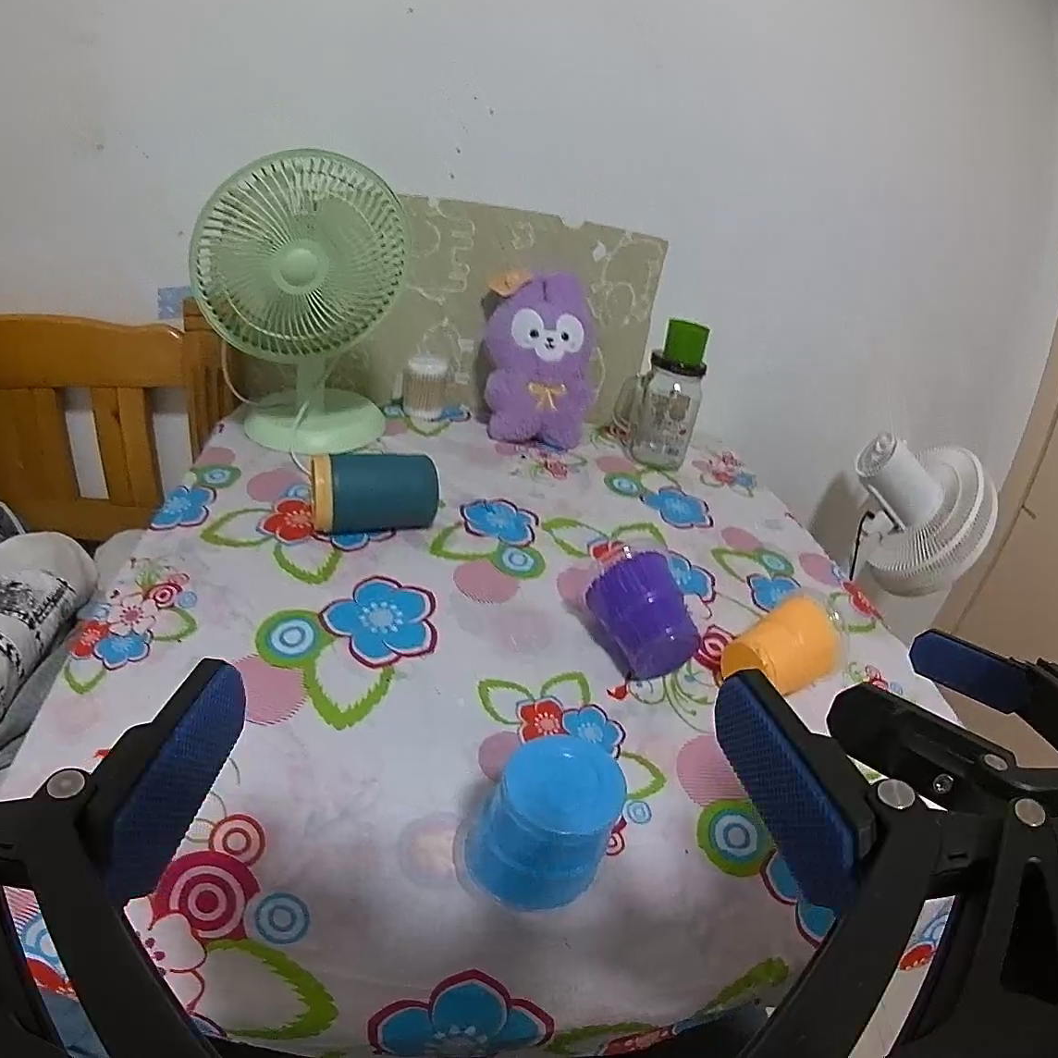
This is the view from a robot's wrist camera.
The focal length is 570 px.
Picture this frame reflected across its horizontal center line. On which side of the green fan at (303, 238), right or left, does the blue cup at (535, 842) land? Right.
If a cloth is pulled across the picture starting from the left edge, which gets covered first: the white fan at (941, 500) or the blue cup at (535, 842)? The blue cup.
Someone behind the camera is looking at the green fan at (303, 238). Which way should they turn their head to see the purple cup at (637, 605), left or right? Right.
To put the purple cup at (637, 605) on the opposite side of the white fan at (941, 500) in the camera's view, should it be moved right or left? Right.
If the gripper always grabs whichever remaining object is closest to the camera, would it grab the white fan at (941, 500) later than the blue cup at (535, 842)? Yes.
